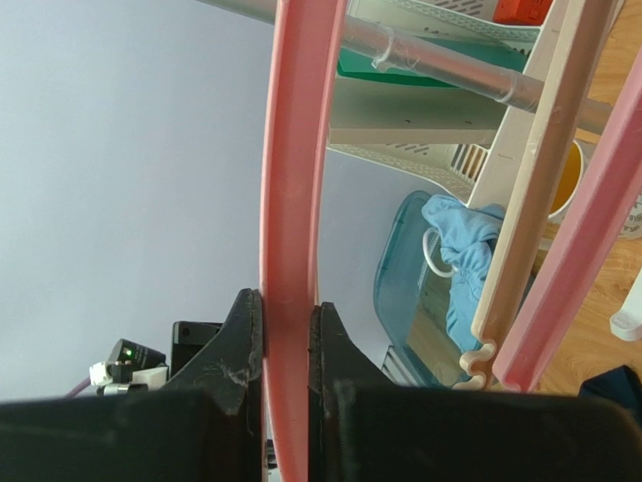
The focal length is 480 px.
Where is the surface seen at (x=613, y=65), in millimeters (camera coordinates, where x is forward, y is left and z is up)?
(609, -360, 217)

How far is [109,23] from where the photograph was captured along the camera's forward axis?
2.400 feet

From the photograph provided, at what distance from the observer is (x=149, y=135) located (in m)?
0.794

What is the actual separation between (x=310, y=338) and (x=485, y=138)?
0.639 metres

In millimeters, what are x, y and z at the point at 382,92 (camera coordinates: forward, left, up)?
(719, -91, 219)

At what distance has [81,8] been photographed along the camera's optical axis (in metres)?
0.717

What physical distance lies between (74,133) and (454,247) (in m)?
0.624

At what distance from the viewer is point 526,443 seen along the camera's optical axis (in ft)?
0.106

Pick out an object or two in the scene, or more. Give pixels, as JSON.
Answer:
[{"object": "pink hanger", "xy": [292, 148]}]

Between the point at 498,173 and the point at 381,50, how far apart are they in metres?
0.407

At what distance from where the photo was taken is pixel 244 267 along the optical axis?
35.47 inches

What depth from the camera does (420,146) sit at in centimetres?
88.5

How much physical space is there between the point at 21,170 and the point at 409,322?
74.7cm

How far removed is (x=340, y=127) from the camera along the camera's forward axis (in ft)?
2.091

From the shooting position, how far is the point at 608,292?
1.799 feet

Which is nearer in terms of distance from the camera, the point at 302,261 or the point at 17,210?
the point at 302,261

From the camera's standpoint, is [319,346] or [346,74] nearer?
[319,346]

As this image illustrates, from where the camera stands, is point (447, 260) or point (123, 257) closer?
point (447, 260)
